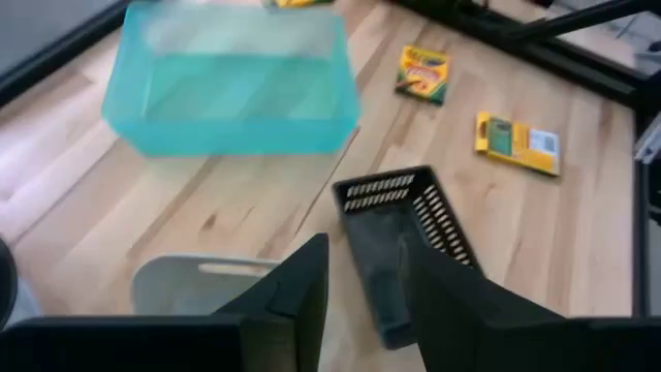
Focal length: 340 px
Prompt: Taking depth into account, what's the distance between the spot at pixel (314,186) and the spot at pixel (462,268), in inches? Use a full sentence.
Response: Taking depth into account, the spot at pixel (314,186) and the spot at pixel (462,268) are 12.2 in apart.

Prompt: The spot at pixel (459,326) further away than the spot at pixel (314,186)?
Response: no

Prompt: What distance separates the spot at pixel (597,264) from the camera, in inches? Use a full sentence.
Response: The photo places the spot at pixel (597,264) at a depth of 15.1 in.

